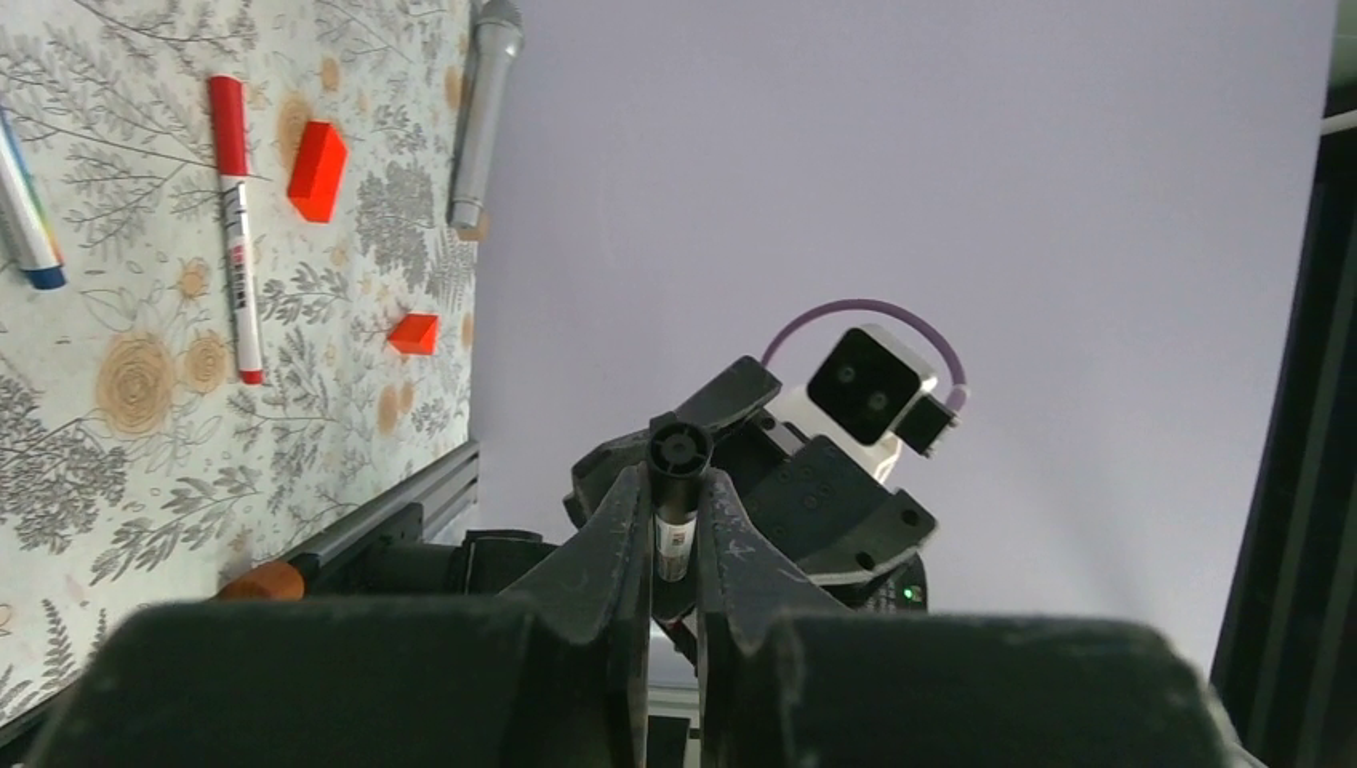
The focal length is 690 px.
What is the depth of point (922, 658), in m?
0.032
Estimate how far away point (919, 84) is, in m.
0.761
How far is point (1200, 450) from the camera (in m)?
0.782
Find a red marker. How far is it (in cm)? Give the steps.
Pixel: (223, 87)
Endpoints: (224, 75), (256, 383)
Size in pixels = √((256 − 224)² + (383 − 75)²) = 310 px
Actual size ≈ 14.2 cm
Distance from the camera = focal length × actual size ÷ size in pixels = 690 × 14.2 ÷ 310 = 31.6 cm
